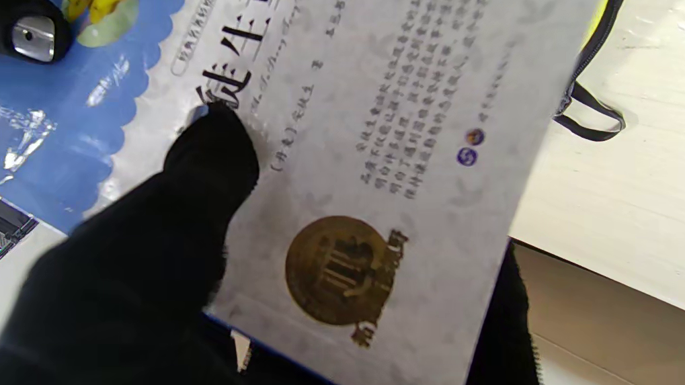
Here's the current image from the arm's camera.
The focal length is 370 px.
Operator: How much farther into the scene does the surface at x=636, y=292 lie than the surface at x=320, y=336? I need it in centimeters.
Robot: 36.0 cm
Operator: Say the depth of the surface at x=341, y=99. I need it in centimeters.
Robot: 9.7 cm
Operator: How much distance separates the camera from the surface at x=438, y=164? I need it in centimeters.
Robot: 9.3 cm
Operator: depth from camera for the surface at x=589, y=323
I need it in centimeters.
Robot: 44.0 cm
Operator: Any idea how far the surface at x=636, y=292 is from the surface at x=648, y=86? I need it in centimeters.
Robot: 30.1 cm
Operator: How big is the depth gap between the surface at x=648, y=86 and the surface at x=110, y=320? I need it in centimeters.
Robot: 19.6 cm
Operator: Straight-line distance, the surface at x=341, y=99 to the surface at x=110, y=320? I need it in centimeters.
Robot: 7.2 cm
